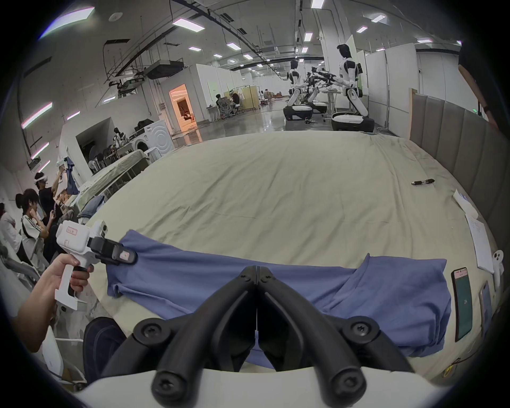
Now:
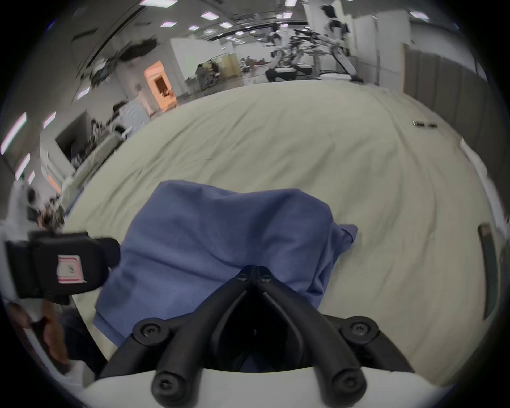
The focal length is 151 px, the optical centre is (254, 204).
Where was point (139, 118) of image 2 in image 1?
[162, 139]
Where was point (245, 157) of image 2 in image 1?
[283, 221]
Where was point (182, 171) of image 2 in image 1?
[232, 223]
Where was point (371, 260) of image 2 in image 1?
[357, 294]
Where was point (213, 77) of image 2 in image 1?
[233, 108]
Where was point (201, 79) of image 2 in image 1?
[222, 109]
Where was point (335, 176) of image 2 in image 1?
[342, 242]
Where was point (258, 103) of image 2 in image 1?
[286, 162]
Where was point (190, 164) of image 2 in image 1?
[239, 218]
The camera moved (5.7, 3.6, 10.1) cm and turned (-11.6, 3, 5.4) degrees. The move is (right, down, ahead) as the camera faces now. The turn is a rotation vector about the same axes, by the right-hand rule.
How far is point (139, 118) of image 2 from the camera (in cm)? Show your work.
In image 1: (162, 139)
Lens distortion: too large to triangulate
Depth ≈ 188.9 cm
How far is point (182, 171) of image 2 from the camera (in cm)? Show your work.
In image 1: (232, 223)
Lens distortion: too large to triangulate
Depth ≈ 23.7 cm
